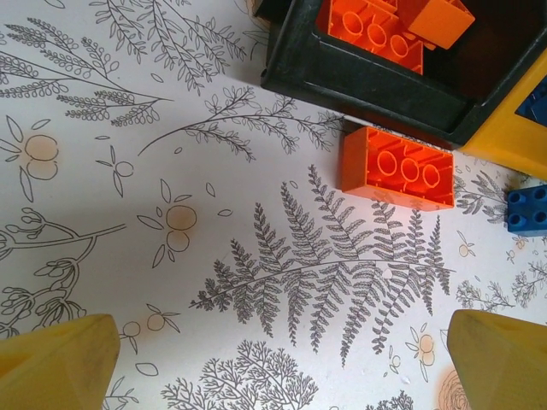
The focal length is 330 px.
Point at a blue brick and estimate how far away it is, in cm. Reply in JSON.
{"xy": [526, 204], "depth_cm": 23.3}
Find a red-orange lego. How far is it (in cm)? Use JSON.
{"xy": [390, 168], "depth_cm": 17.3}
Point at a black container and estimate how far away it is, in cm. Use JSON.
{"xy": [439, 107], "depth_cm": 16.5}
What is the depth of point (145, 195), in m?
0.14
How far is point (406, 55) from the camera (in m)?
0.19
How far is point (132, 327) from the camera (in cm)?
12.9
